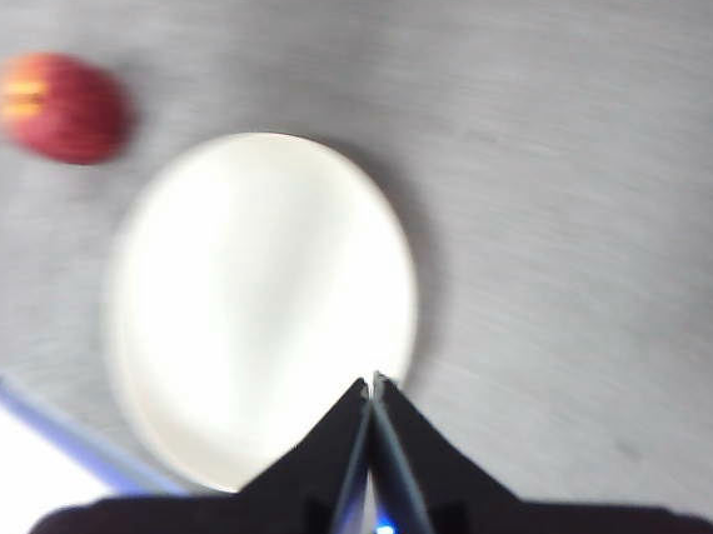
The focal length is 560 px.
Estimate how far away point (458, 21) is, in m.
0.314
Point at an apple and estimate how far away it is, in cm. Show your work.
Location: (61, 106)
Endpoints: (47, 155), (76, 59)
Apparent size = √((76 - 47)² + (155 - 59)²) = 100 px
True size ≈ 6.5 cm
Depth = focal length × true size / apparent size = 560 × 6.5 / 100 = 36.4 cm
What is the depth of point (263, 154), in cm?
35.2
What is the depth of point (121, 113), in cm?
39.4
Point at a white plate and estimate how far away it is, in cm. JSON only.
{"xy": [262, 285], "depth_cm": 34.5}
